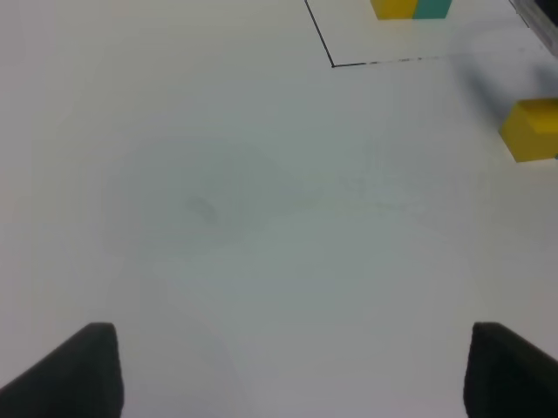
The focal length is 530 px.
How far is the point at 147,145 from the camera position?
0.434 m

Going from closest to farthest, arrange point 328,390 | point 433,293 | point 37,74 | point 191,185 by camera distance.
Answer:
point 328,390
point 433,293
point 191,185
point 37,74

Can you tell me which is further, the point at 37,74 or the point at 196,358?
the point at 37,74

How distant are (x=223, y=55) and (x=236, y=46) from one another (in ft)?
0.061

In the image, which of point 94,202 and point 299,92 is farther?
point 299,92

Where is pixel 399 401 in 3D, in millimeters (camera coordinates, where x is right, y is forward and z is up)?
(73, 335, -119)

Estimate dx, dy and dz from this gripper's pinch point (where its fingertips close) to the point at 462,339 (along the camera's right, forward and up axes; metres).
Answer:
(0.033, -0.015, 0.004)

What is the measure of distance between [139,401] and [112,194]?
0.313 metres

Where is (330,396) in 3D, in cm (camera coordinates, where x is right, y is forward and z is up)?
(2.9, 33.3, -11.5)

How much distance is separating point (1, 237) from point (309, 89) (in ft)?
0.928

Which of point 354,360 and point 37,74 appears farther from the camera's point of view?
point 37,74

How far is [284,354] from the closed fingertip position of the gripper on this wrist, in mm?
230

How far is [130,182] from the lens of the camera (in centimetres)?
41.1

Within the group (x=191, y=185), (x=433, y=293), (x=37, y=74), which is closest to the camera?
(x=433, y=293)

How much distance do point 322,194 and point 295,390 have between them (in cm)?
15.7

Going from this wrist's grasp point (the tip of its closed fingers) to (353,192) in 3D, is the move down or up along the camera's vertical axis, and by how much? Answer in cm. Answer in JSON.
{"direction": "up", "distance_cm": 4.6}

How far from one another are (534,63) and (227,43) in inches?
12.19

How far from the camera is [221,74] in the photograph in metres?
0.490

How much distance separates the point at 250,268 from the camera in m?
0.378

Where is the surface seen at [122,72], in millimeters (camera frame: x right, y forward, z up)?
(-145, 480, 126)

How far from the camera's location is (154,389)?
0.321m

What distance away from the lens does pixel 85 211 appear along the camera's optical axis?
39.2 cm

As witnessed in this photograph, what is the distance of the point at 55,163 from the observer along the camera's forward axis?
0.415 meters

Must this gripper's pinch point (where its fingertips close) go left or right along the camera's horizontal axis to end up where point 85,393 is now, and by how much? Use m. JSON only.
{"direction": "left", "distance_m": 0.037}

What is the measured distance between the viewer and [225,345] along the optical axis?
13.57 inches

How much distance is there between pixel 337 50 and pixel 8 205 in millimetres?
327

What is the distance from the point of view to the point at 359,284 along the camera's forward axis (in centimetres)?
38.0
